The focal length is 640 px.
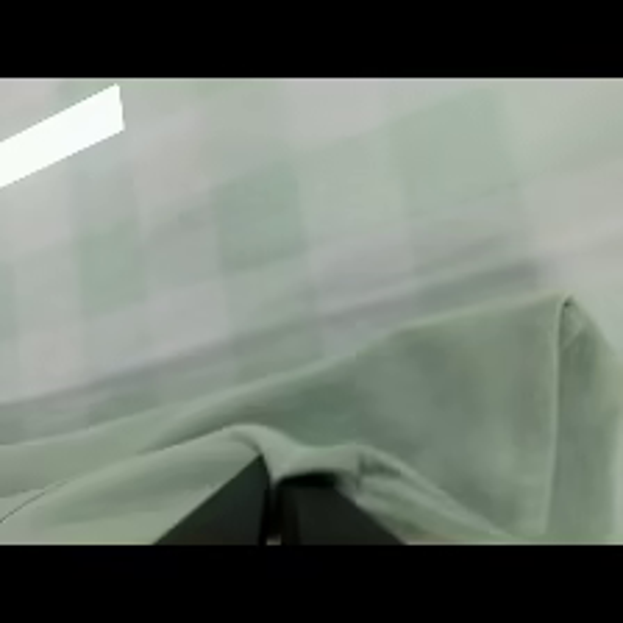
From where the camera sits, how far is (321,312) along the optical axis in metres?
0.24

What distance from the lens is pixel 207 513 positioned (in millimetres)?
147

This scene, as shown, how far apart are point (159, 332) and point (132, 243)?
43 millimetres

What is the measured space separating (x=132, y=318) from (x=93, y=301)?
24 millimetres

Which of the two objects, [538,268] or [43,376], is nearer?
[538,268]

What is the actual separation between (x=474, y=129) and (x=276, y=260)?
0.277 ft

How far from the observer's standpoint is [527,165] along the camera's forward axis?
8.31 inches

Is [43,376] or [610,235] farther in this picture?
[43,376]

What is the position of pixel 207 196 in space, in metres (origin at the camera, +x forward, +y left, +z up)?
(0.266, 0.026, 0.063)

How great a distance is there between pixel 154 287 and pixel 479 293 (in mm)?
135

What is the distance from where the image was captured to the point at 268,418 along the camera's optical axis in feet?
0.77

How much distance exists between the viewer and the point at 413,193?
0.23 meters

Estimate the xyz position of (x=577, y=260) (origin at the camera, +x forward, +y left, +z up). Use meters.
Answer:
(0.203, -0.097, 0.027)

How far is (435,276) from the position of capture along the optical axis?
0.729ft

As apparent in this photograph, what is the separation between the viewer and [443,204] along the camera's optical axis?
222 millimetres

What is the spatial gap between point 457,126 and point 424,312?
6.6cm

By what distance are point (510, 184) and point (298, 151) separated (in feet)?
0.26

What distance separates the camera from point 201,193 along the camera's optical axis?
0.875 feet

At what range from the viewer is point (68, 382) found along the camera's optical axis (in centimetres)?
29.7

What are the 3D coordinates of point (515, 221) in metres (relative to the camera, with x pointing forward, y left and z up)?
(0.212, -0.081, 0.042)
